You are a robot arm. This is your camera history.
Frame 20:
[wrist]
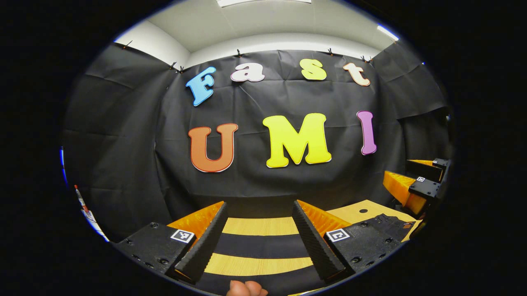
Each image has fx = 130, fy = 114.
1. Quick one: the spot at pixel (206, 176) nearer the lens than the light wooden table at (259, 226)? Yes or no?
no
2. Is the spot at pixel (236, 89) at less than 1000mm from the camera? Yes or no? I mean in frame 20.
yes
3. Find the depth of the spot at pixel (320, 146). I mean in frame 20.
I'd say 602mm.
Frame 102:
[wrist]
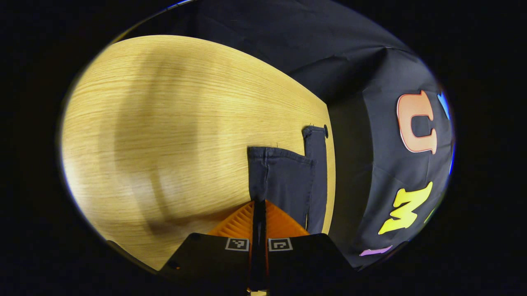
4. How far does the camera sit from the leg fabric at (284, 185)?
189mm.
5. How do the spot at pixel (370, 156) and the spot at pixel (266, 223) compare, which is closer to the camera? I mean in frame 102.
Looks like the spot at pixel (266, 223).
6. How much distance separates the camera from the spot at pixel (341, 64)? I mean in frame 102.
It's about 356mm away.
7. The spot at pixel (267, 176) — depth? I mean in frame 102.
Maybe 164mm.
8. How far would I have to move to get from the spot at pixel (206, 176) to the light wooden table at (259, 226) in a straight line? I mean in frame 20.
I'd say 381mm.
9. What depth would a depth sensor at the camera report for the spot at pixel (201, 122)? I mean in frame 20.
About 643mm.
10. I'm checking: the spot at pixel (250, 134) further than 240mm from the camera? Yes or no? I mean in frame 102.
no
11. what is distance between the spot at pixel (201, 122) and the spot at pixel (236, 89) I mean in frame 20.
It comes to 287mm.
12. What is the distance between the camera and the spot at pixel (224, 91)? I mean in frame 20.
I'd say 647mm.
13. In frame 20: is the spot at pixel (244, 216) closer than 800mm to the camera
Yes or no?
yes
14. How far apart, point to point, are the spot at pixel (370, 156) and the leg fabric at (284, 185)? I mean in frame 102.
Close to 459mm.
